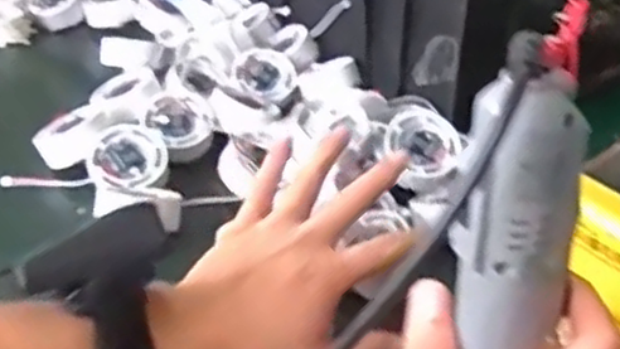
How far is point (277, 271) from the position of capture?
1.544 ft

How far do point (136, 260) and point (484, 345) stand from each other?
17.5 centimetres

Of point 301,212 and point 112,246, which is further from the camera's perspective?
point 301,212

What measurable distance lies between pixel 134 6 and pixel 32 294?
1.773ft

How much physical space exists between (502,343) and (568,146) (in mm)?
79

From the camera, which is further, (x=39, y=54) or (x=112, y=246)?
(x=39, y=54)

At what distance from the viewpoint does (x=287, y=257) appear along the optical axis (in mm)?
476

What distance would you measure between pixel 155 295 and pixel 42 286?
0.224ft

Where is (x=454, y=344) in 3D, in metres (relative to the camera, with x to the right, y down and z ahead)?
(0.054, 0.063, 0.320)

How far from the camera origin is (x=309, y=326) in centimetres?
46.7

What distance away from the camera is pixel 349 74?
75.3 cm

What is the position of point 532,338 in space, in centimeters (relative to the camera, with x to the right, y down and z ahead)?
(8.3, 6.1, 31.6)

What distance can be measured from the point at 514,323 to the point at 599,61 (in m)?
0.548

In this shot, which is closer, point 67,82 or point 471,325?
point 471,325

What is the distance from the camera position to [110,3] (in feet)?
2.900

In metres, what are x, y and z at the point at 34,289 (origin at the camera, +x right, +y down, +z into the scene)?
(-0.123, 0.051, 0.400)

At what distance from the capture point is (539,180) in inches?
11.07

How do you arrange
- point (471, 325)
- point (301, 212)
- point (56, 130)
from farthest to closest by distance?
point (56, 130)
point (301, 212)
point (471, 325)

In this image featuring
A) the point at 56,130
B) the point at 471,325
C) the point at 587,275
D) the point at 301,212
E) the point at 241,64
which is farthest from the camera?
the point at 241,64

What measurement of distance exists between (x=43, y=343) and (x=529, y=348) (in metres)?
0.218

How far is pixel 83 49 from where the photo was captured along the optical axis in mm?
910

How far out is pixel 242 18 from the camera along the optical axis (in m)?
0.842

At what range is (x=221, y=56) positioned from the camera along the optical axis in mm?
761
